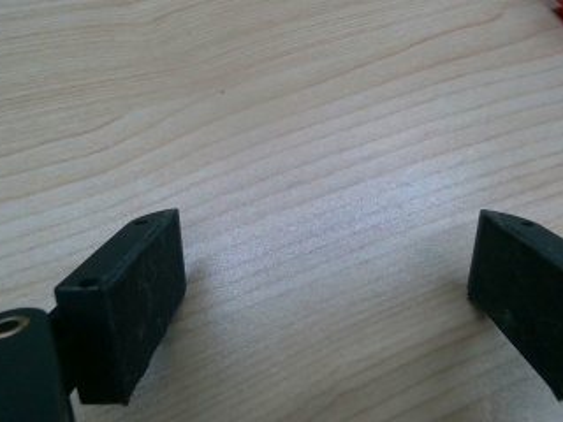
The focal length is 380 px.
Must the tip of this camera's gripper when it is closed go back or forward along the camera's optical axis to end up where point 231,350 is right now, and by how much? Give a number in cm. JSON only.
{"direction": "back", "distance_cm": 1.8}

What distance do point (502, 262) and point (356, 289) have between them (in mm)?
38

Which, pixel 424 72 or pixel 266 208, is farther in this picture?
pixel 424 72

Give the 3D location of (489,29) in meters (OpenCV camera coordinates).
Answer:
(0.085, -0.074, 0.153)

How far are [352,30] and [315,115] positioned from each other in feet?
0.157

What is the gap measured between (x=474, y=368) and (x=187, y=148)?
104 mm

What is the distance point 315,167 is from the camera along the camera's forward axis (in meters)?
0.121

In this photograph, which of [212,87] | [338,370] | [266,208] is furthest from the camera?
[212,87]

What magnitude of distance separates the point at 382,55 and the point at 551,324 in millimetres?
115

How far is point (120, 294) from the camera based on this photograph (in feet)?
0.199

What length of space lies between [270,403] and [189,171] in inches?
2.80

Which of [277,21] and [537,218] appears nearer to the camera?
[537,218]

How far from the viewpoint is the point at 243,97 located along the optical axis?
0.137m

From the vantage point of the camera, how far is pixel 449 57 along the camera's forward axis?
0.145 m

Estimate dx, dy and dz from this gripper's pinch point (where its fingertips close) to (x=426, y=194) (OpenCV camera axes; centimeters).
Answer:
(3.2, -1.3, 0.3)

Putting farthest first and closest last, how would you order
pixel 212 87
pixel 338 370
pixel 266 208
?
pixel 212 87, pixel 266 208, pixel 338 370

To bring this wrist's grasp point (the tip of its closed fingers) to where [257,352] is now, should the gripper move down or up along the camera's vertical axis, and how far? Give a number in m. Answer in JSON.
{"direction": "down", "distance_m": 0.028}

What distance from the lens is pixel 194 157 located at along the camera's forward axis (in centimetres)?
12.4

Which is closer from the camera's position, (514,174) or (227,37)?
(514,174)

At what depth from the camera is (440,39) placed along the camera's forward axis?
0.150 metres

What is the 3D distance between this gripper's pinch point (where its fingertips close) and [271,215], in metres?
0.016

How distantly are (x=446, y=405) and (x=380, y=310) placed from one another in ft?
0.085

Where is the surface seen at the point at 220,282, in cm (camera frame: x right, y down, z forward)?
(-1.6, 1.9, 10.4)

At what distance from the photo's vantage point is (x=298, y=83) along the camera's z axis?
13.9cm

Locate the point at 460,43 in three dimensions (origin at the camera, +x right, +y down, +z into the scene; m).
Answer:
(0.071, -0.067, 0.149)

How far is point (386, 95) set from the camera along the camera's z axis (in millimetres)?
136

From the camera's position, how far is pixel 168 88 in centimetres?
13.9
